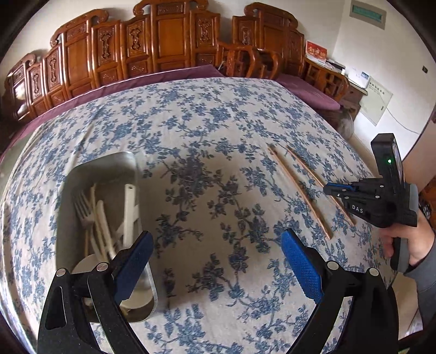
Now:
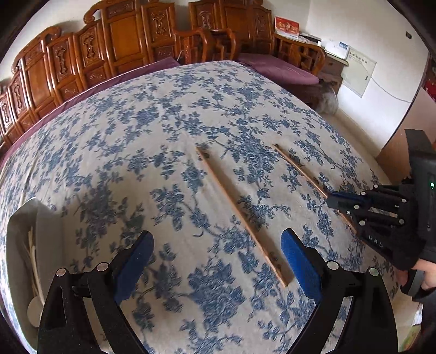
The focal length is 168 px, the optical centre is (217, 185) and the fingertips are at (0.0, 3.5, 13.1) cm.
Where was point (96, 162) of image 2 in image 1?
[181, 140]
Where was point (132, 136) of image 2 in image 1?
[212, 126]
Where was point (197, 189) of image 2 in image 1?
[273, 172]
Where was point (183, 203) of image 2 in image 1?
[265, 179]
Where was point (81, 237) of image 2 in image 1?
[173, 196]
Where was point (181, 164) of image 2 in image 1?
[259, 155]
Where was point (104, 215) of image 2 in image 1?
[199, 180]
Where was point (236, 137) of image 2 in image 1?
[291, 144]
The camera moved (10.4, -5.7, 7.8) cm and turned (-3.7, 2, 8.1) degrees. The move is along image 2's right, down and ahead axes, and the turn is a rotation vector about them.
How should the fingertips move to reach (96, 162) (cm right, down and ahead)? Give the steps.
Match in image 1: (181, 140)
Lens distortion: too large to triangulate
Depth by eye: about 22.0 cm
Right of the camera: about -19.7 cm
Down from the camera: about -3.7 cm
From the fingertips = (right, down, depth) - fingertips = (-19.7, -3.7, 22.0) - (0.0, 3.5, 13.1) = (-19.7, -7.2, 8.9) cm
If I closed now, would that point be between the fingertips? no
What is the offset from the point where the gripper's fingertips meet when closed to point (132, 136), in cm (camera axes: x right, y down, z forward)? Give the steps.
Match in image 1: (212, 126)
Lens distortion: too large to triangulate
Depth by eye: about 25.1 cm
Right of the camera: about -14.6 cm
Down from the camera: about -8.4 cm
From the fingertips = (right, down, depth) - fingertips = (-14.6, -8.4, 25.1) - (0.0, 3.5, 13.1) = (-14.6, -11.9, 12.0) cm
If I closed now, would that point be between the fingertips? no
